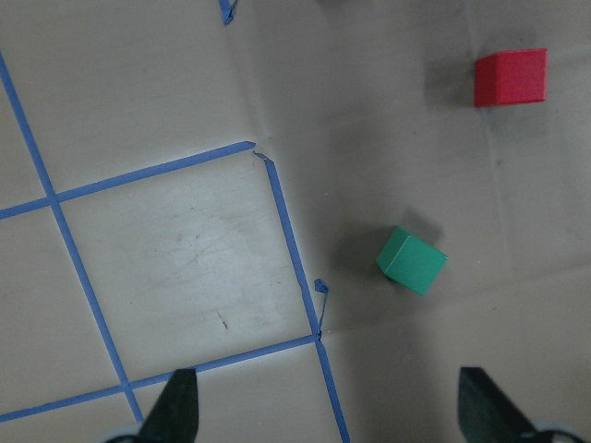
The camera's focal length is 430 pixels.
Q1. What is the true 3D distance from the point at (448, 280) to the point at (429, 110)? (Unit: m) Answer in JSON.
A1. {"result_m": 0.194}

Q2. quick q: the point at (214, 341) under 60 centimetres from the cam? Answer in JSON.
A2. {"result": true}

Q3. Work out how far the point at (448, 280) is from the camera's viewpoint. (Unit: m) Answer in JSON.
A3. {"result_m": 0.497}

